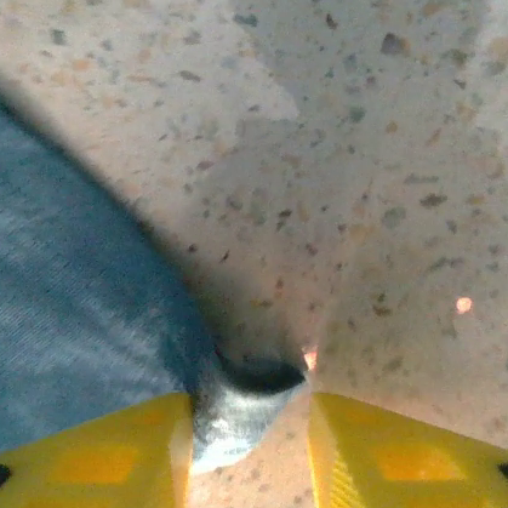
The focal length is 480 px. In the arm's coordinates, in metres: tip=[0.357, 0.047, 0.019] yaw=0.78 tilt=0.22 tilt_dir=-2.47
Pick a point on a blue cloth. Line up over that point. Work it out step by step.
Blue cloth: at (21, 314)
Where the gripper would land: (253, 402)
Offset right in the image: about -0.052 m
Offset up in the image: about 0.013 m
Image right, in the arm's axes = (cos(yaw), sin(yaw)) = (cos(0.78), sin(0.78)) = (0.711, 0.703)
Image up, in the arm's axes = (-sin(yaw), cos(yaw)) = (-0.703, 0.711)
Move = offset right * image right + offset up * image up = -0.052 * (0.711, 0.703) + 0.013 * (-0.703, 0.711) = (-0.046, -0.027) m
New position = tip + move = (0.357, 0.047) + (-0.046, -0.027) = (0.311, 0.020) m
Length of the move = sqrt((-0.046)^2 + (-0.027)^2) = 0.053 m
Lined up to begin with (within 0.02 m)? 0.053 >= 0.02, so no
